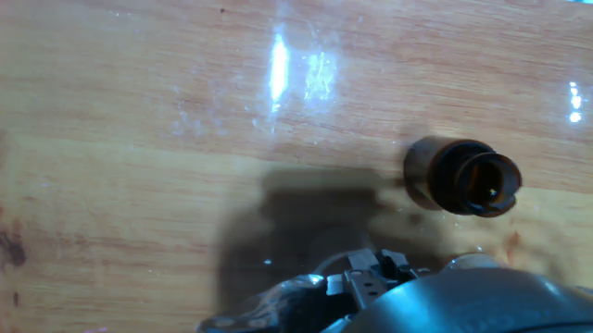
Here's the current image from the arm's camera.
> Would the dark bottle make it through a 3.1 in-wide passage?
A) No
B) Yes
B
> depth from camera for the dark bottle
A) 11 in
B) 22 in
A
